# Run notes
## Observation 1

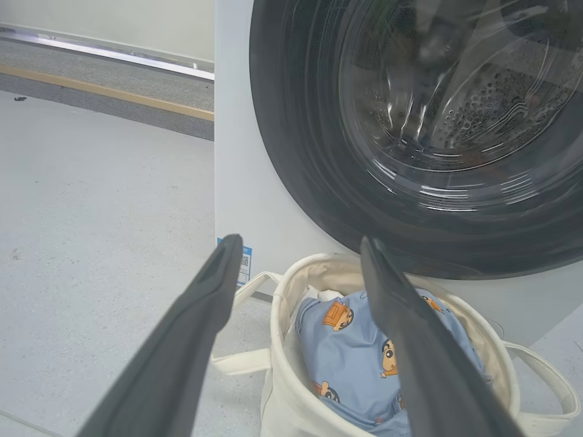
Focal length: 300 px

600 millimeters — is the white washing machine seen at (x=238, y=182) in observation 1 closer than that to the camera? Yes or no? yes
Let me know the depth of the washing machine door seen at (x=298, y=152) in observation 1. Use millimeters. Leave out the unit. 372
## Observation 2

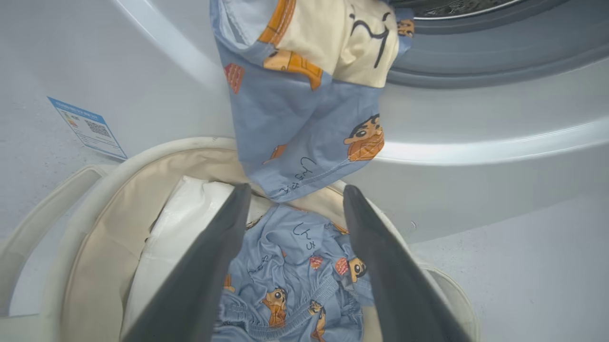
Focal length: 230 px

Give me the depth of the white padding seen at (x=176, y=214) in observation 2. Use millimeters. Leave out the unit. 268
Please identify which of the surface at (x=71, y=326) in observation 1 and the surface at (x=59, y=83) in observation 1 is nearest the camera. surface at (x=71, y=326) in observation 1
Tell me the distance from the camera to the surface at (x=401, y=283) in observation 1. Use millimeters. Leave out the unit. 83
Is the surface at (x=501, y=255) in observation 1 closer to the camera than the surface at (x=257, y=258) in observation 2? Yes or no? no
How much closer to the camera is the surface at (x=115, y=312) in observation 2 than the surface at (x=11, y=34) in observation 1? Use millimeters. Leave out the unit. 1182
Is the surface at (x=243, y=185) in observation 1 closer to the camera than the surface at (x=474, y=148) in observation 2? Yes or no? no
